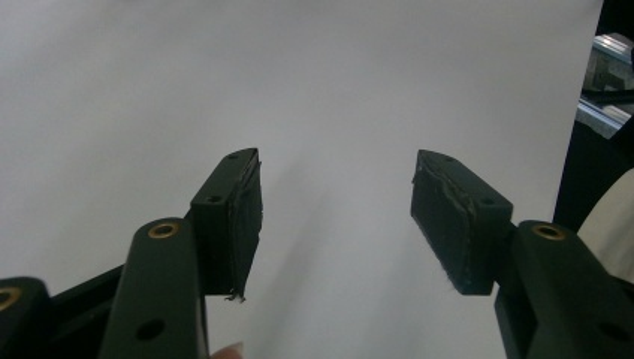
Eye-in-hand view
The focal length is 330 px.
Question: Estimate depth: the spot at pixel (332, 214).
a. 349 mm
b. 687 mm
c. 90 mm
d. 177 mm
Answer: d.

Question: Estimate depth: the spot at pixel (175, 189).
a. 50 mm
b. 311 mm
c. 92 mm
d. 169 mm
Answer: d.

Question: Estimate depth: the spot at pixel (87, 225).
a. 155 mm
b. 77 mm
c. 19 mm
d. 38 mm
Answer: a.

